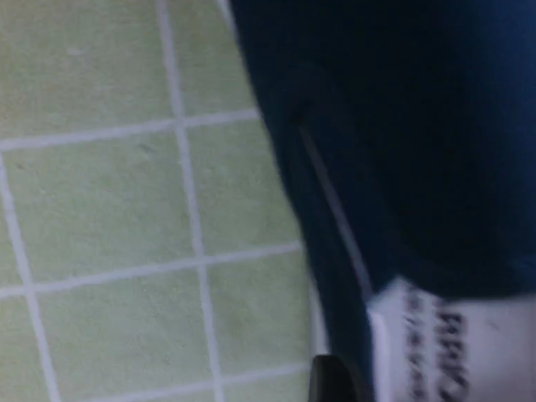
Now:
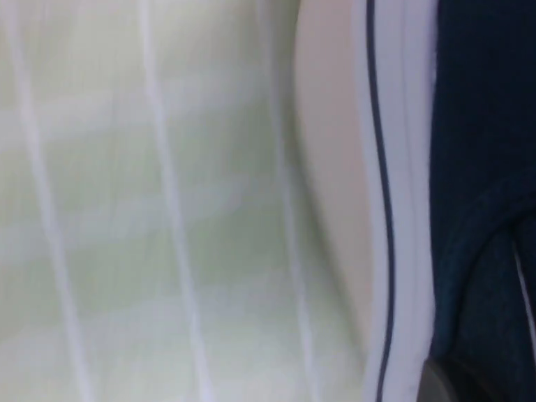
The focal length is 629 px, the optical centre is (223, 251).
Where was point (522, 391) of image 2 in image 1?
on the gripper
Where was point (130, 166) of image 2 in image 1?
out of view
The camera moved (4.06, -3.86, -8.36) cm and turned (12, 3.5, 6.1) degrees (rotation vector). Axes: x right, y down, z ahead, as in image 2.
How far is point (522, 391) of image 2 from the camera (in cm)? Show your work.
Same point in image 1: it moves with the camera, so can't triangulate
Depth ≈ 10.2 cm
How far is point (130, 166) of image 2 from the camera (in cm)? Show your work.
Same point in image 1: out of view, so can't triangulate
Depth ≈ 25.2 cm
